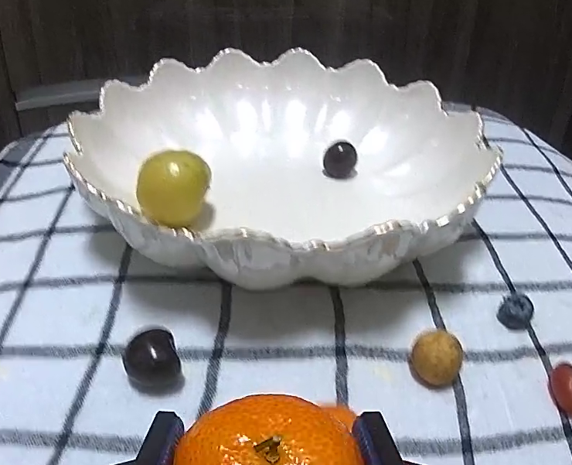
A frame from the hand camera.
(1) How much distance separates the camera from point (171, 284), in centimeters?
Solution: 26.5 centimeters
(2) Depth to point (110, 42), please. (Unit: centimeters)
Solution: 67.2 centimeters
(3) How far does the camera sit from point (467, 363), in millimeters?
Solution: 229 millimeters
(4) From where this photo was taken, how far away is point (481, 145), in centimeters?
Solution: 30.5 centimeters
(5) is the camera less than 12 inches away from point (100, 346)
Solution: Yes
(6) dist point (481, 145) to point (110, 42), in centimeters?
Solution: 59.8 centimeters
